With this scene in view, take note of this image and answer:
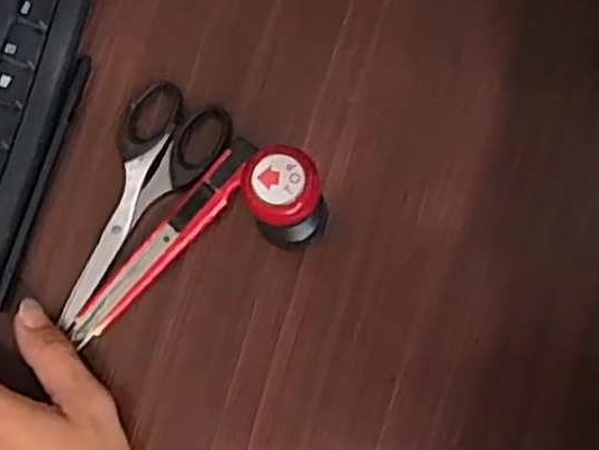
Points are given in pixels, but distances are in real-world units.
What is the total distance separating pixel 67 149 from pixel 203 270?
10.5cm

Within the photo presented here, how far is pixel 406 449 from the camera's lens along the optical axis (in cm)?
39.9

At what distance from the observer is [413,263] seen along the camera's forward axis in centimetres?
41.2

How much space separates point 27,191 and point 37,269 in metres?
0.043

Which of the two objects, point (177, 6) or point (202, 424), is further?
point (177, 6)

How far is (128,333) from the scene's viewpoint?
0.406m

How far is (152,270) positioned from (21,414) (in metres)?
0.096

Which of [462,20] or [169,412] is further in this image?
[462,20]

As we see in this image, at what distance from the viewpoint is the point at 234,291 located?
0.409 metres

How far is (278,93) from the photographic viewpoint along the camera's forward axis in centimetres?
42.8

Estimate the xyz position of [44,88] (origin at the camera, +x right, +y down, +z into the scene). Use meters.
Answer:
(-0.141, -0.075, 0.425)

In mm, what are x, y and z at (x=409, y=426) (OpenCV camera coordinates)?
(57, 104, 402)

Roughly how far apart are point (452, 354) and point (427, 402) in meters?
0.029

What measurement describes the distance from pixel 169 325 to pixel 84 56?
160mm

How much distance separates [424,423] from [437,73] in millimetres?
190

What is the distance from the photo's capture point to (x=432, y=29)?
0.441 m

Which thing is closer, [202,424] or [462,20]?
[202,424]

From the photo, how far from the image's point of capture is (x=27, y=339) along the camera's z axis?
38.3cm

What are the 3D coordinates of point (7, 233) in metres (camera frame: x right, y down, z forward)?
(-0.158, 0.005, 0.418)

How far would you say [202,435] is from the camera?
39.6cm

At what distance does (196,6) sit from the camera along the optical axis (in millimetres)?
443
